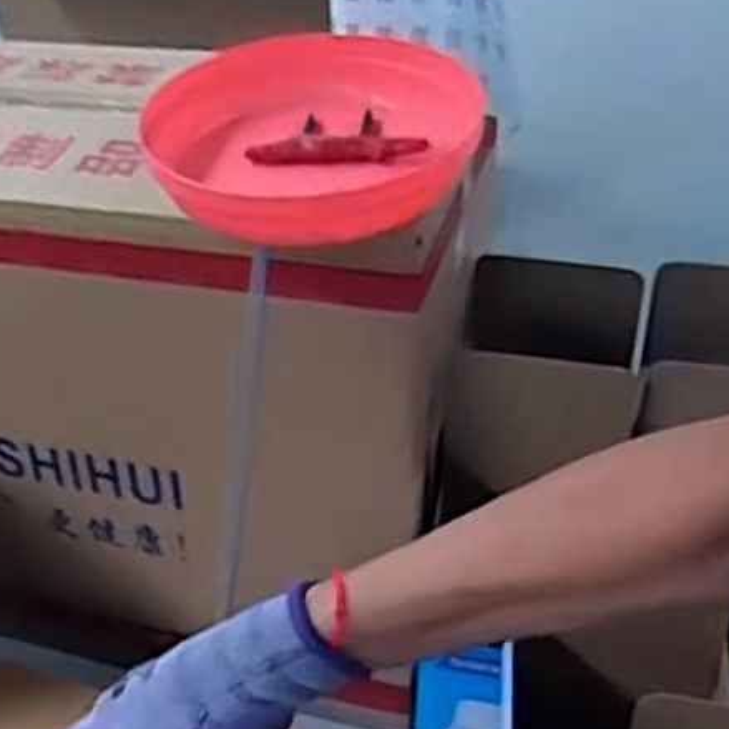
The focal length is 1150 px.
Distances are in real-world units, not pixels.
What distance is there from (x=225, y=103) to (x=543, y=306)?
1.019 ft

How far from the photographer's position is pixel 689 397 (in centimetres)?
88.2

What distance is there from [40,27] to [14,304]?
3.428 feet

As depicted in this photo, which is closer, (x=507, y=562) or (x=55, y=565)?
(x=507, y=562)

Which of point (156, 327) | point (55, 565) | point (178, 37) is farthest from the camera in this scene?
point (178, 37)

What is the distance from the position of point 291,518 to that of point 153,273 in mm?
247

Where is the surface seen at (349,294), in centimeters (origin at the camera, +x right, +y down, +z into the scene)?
(-1.2, -4.9, 81.5)

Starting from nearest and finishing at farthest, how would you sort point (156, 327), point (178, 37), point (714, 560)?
point (714, 560) → point (156, 327) → point (178, 37)

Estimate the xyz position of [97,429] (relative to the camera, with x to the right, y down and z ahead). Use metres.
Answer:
(-0.225, 0.054, 0.943)

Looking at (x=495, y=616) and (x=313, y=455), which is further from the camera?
(x=313, y=455)

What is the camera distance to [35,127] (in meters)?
0.937

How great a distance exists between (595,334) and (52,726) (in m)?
0.542

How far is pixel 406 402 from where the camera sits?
884 millimetres

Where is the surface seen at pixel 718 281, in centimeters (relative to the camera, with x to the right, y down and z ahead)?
(27.9, -6.6, 96.6)

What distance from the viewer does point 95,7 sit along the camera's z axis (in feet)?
5.632

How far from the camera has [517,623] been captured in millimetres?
465

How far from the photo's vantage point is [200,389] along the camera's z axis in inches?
34.88

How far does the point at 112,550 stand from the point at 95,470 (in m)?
0.101

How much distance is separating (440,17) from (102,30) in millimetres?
994

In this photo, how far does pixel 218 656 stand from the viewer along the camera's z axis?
1.521 feet

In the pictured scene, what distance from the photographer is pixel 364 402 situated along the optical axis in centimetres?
88.3

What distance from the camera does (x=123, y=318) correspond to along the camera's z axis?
86.5 cm

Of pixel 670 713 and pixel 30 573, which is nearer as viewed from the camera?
pixel 670 713
